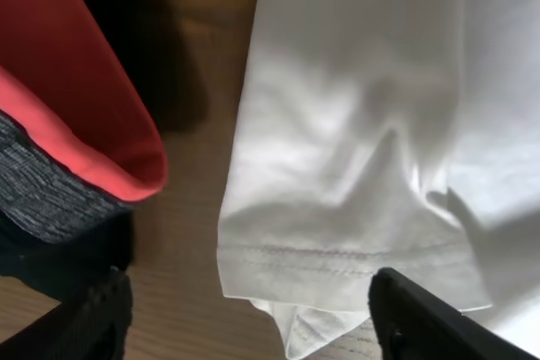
For the fingertips to be even with the white cloth at (339, 208), the arm must advance 5.1 cm.
Seen from the wrist camera, the white cloth at (339, 208) is offset from the fingertips by 3.6 cm to the right.
